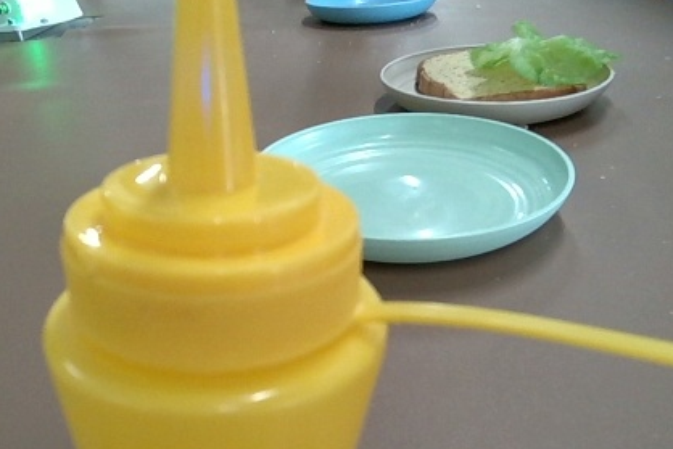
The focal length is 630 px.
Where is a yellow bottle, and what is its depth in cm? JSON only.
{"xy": [211, 356], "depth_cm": 6.6}
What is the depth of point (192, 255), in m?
0.064
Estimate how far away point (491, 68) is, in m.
0.529
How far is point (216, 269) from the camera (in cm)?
6.3
